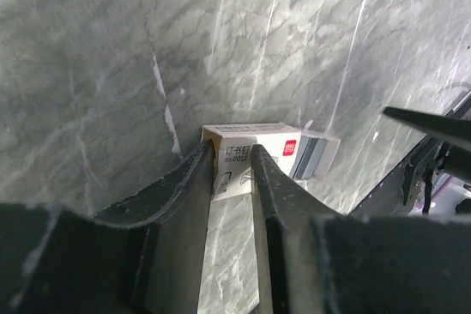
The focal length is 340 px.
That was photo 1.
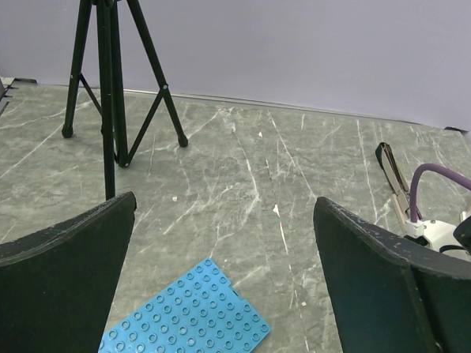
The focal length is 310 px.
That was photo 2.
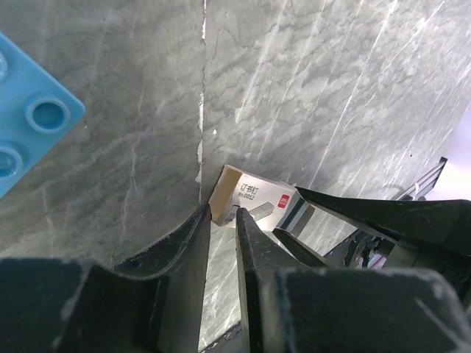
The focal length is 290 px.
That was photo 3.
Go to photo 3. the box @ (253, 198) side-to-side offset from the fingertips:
right 0.016 m
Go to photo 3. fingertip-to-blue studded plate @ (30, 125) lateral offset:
left 0.042 m
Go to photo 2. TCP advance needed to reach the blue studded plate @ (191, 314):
0.019 m
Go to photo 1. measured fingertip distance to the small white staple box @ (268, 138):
0.018 m
